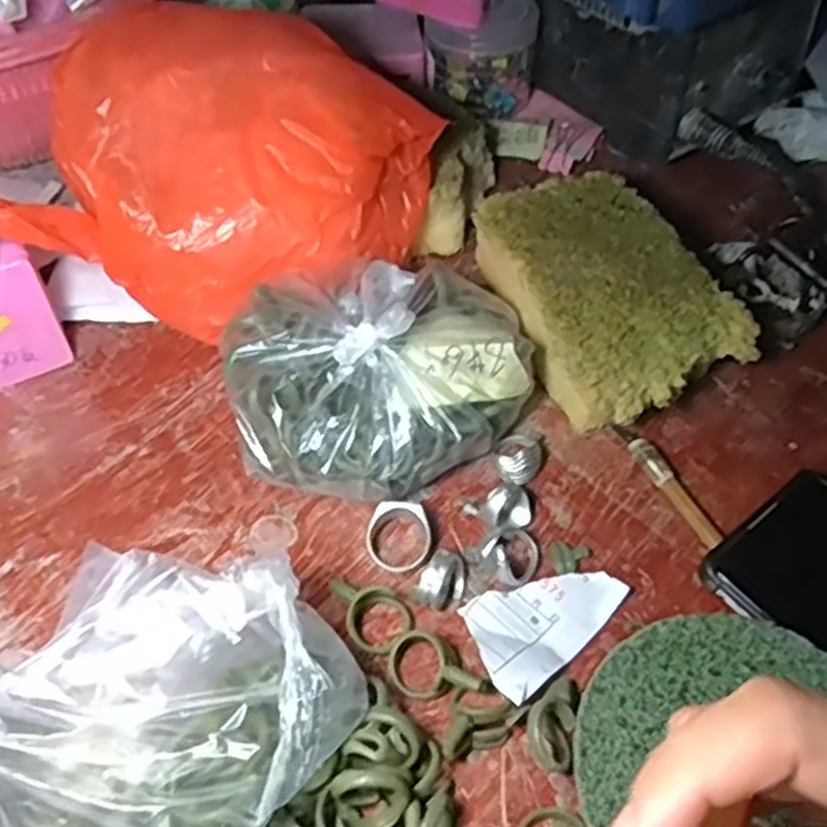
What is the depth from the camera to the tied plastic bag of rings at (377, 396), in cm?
37.7
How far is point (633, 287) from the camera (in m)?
0.403
